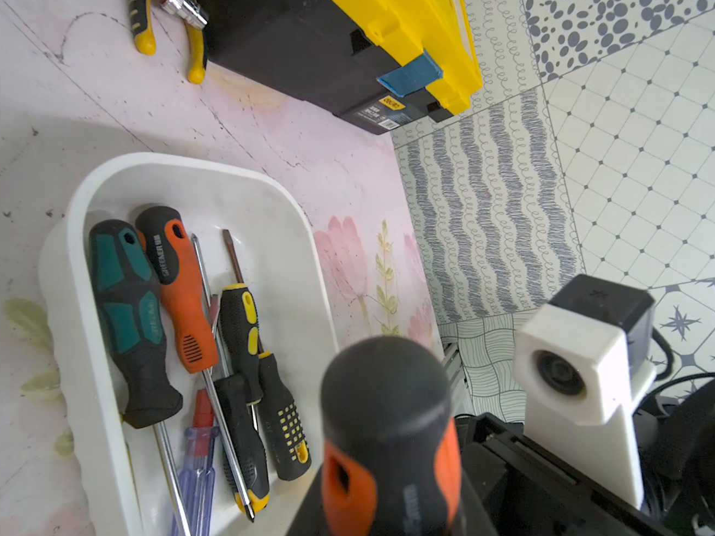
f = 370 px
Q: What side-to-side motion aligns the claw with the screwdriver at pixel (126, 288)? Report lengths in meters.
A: Left by 0.140 m
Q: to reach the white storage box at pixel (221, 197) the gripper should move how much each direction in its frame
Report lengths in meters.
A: Left by 0.121 m, then up by 0.013 m, then forward by 0.200 m
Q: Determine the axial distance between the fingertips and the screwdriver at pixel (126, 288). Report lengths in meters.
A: 0.111 m
